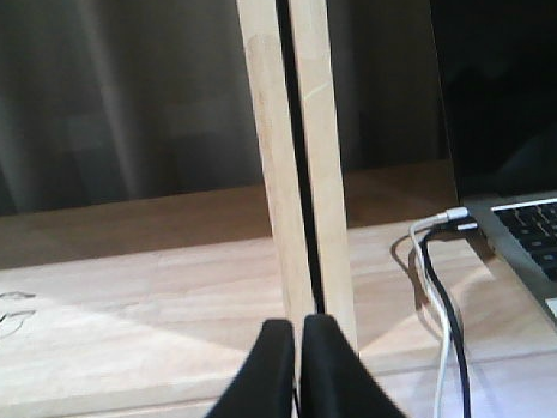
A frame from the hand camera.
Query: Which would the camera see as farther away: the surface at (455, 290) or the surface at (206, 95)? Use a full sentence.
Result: Given the surface at (455, 290) and the surface at (206, 95), the farther one from the lens is the surface at (206, 95).
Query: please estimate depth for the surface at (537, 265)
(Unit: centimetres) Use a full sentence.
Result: Relative to the camera, the surface at (537, 265) sits at a depth of 41.1 cm.
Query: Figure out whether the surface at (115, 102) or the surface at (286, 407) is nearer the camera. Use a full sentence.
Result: Checking the surface at (286, 407) against the surface at (115, 102), the one with less depth is the surface at (286, 407).
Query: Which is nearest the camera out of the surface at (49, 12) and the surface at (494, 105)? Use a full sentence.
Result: Of the surface at (49, 12) and the surface at (494, 105), nearest the camera position is the surface at (494, 105).
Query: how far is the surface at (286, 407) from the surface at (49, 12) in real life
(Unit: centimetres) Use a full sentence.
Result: The distance from the surface at (49, 12) to the surface at (286, 407) is 65.7 cm.
